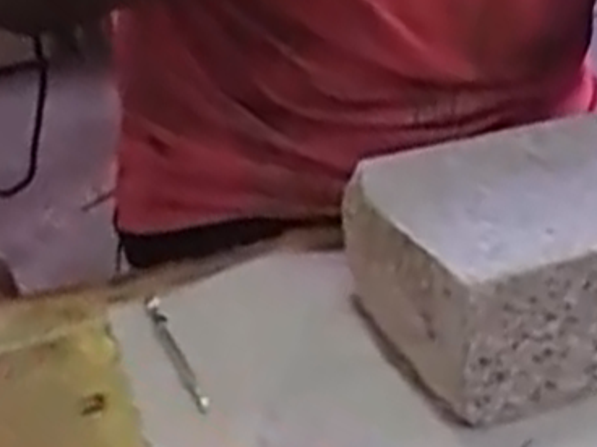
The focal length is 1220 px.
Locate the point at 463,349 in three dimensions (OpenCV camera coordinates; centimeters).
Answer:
(7.2, 5.5, 53.1)

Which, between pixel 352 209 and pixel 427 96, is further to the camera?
pixel 427 96

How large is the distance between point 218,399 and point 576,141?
0.227m

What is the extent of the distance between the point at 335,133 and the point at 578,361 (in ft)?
1.097

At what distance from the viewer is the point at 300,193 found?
2.805ft

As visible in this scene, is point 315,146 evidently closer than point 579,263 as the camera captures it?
No

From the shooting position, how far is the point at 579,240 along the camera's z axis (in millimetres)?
543

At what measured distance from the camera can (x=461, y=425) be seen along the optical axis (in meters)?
0.556

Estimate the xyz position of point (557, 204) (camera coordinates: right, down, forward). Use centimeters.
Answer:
(12.4, -0.9, 57.7)

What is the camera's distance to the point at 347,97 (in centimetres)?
83.2

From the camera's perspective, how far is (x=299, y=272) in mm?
688

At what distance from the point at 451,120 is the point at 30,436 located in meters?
0.402

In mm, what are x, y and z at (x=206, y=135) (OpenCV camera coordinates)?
(-64, -62, 884)

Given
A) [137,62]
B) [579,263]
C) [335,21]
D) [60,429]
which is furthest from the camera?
[137,62]

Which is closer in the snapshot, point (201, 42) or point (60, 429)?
point (60, 429)

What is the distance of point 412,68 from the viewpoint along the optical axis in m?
0.838

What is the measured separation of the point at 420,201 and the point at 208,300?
0.151 metres

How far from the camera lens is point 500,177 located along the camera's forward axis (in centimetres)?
61.1

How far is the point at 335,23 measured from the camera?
815 millimetres

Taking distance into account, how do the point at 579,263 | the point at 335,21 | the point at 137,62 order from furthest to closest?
1. the point at 137,62
2. the point at 335,21
3. the point at 579,263

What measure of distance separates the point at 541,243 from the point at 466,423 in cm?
9.0

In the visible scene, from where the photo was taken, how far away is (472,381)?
1.751 ft

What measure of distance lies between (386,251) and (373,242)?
1.6cm
